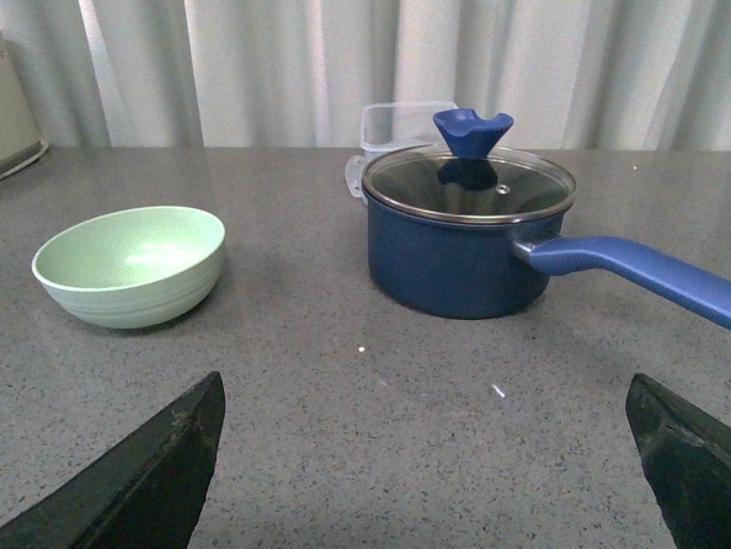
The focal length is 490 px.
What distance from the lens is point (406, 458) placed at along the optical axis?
272 millimetres

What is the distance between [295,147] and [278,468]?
624mm

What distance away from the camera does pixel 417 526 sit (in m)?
0.239

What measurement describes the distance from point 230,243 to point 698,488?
0.468 meters

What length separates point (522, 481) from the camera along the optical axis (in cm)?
25.8

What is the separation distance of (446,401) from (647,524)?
0.401ft

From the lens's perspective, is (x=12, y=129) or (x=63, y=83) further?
(x=63, y=83)

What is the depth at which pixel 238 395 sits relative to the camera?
0.317 metres

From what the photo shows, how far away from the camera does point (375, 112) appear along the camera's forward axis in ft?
2.419

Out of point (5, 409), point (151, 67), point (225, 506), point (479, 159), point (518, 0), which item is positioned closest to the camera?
point (225, 506)

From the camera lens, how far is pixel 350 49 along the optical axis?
711 millimetres

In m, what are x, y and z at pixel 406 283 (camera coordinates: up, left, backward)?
(-0.007, -0.032, -0.385)

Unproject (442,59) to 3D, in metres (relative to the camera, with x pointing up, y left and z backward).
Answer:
(0.310, -0.111, -0.703)

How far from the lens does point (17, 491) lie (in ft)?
0.851

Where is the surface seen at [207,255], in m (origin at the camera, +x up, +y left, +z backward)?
(0.014, 0.115, -0.360)

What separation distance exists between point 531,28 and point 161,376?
2.156 feet

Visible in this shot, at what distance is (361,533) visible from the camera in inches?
9.32

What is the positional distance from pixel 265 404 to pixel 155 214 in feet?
0.717

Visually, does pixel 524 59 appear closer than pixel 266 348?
No

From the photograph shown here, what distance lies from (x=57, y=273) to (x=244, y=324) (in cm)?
14.4

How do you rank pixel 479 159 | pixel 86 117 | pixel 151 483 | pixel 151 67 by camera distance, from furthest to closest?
1. pixel 86 117
2. pixel 151 67
3. pixel 479 159
4. pixel 151 483

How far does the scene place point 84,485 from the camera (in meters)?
0.069

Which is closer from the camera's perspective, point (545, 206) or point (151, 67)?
point (545, 206)
